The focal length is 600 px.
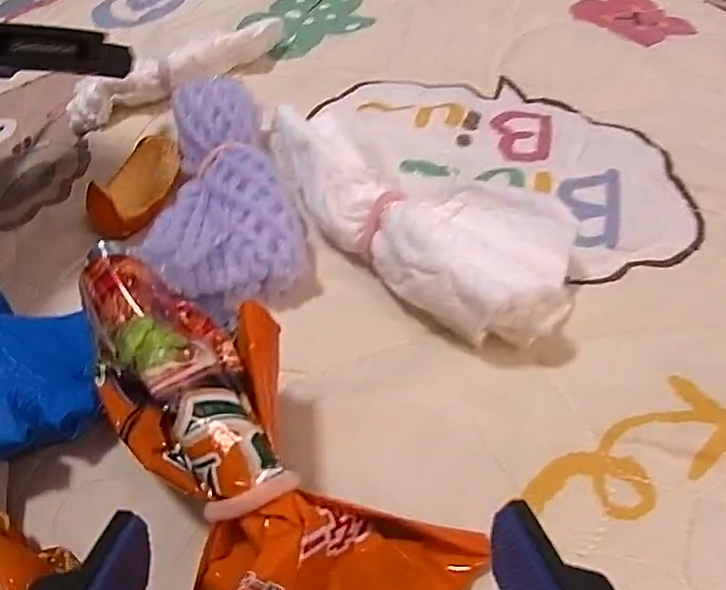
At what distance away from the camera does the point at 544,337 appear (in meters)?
0.200

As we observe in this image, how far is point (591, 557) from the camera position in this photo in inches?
5.72

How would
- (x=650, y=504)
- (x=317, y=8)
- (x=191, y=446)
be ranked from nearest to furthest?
1. (x=191, y=446)
2. (x=650, y=504)
3. (x=317, y=8)

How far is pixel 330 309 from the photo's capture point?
0.223 m

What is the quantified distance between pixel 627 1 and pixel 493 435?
353 millimetres

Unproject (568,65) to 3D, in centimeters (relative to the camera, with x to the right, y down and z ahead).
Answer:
(12.1, -13.6, 31.6)

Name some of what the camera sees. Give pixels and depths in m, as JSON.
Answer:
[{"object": "blue rubbery glove", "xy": [20, 374], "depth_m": 0.186}]

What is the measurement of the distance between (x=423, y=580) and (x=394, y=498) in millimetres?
34

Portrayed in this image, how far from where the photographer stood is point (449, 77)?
0.322 metres

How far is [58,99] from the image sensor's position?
380mm

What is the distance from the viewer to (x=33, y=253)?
272 mm

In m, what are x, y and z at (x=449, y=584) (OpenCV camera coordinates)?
(0.023, 0.074, 0.139)

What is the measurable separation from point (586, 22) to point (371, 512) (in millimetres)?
347

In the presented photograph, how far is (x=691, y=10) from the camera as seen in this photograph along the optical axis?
0.353m

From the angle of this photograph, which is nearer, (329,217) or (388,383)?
(388,383)

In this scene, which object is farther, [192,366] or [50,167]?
[50,167]

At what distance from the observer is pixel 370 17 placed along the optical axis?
37.8cm

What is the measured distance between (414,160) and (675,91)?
16.3 cm
